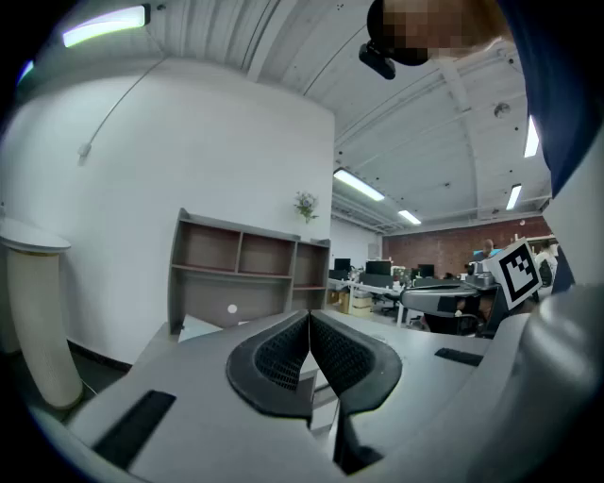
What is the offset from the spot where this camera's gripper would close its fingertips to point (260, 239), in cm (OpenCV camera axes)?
(-28.3, -6.7, 73.8)

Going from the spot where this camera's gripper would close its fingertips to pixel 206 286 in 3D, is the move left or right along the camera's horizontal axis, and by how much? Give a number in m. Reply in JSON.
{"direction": "left", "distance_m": 0.545}

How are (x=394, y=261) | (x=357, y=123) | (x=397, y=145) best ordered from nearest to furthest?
(x=357, y=123) < (x=397, y=145) < (x=394, y=261)

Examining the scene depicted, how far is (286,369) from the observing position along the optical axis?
0.074 meters

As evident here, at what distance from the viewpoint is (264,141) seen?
0.907 meters

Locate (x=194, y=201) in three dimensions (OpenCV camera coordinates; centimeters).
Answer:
(-62.1, -22.6, 67.4)

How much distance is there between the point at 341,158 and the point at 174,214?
2.419 metres

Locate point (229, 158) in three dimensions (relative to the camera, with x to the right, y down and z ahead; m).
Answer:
(-0.485, -0.539, 0.782)

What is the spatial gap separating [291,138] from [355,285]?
9.380ft

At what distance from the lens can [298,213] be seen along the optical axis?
3.303ft

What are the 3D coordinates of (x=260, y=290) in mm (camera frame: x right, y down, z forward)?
(-268, 297, 821)

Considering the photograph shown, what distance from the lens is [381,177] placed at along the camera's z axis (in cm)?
251.2

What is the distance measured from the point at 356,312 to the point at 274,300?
276.0cm

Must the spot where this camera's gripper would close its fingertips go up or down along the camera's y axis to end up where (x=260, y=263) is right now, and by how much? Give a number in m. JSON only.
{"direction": "down", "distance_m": 0.082}

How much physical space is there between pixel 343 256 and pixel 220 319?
4.041m

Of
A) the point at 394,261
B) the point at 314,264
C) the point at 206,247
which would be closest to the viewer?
the point at 206,247

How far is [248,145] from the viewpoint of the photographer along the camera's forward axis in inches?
33.36

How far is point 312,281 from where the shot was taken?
1012 millimetres

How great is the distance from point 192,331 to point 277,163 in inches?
43.34

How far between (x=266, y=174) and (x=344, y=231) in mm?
3934

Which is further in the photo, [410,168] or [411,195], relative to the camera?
[411,195]

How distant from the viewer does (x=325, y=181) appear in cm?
115.8

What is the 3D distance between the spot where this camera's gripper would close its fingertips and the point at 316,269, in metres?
0.928

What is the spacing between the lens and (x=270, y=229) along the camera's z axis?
2.928 feet

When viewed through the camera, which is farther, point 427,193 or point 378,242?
point 378,242

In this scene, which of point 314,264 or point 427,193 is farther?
point 427,193

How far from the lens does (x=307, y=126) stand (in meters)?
1.119
